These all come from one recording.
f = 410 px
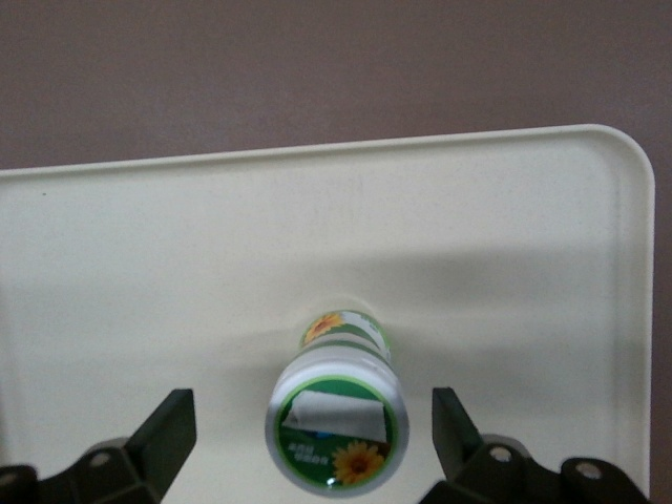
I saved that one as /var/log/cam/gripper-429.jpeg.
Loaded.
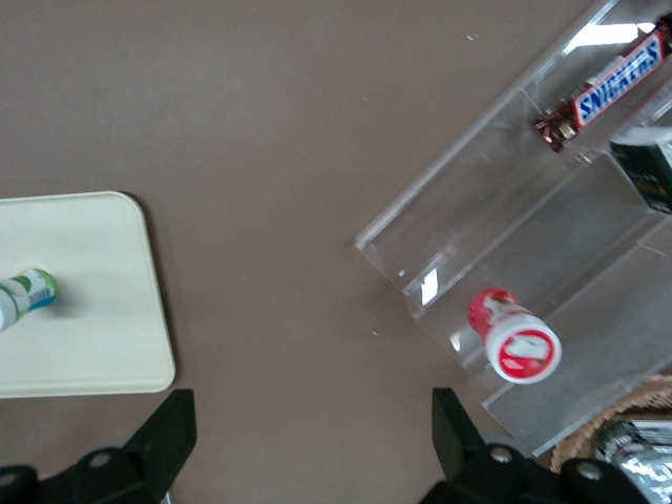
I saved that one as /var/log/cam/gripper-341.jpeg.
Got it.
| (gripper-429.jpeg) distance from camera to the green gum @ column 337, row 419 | 14.6 centimeters |
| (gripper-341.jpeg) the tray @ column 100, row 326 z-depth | 52.0 centimeters |
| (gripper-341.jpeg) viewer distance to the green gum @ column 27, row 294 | 46.6 centimeters |
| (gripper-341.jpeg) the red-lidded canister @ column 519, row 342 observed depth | 31.7 centimeters |
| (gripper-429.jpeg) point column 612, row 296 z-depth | 22.2 centimeters |
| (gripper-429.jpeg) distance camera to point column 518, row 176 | 21.7 centimeters |
